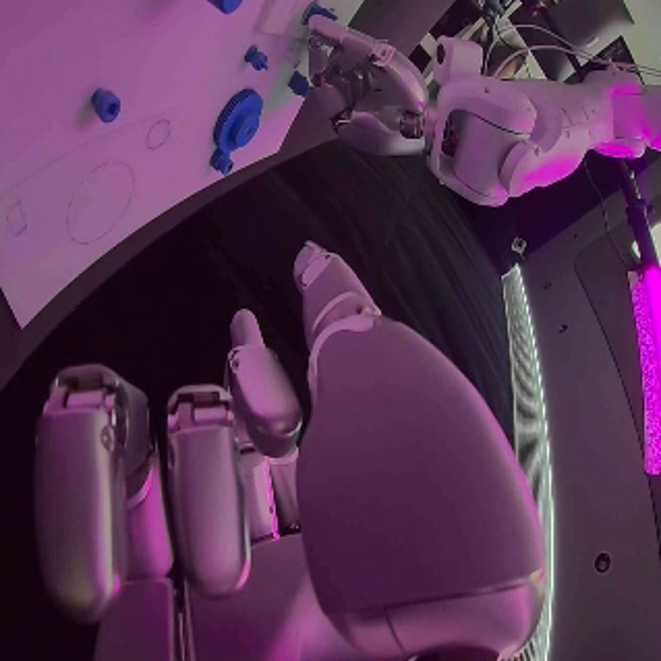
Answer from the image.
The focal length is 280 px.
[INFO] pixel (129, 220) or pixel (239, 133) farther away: Pixel (239, 133)
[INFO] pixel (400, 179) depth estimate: 161 cm
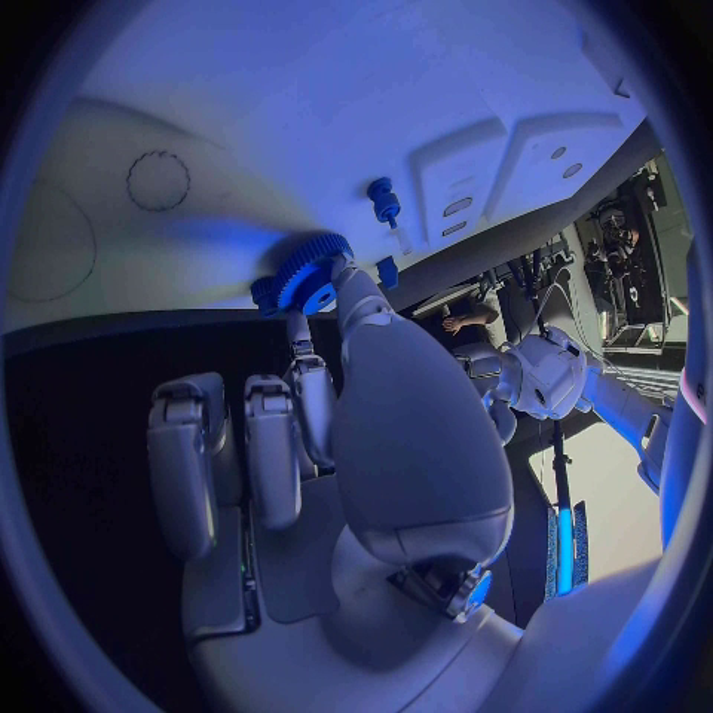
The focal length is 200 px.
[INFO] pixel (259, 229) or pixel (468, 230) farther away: Pixel (468, 230)
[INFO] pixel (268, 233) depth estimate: 10 cm
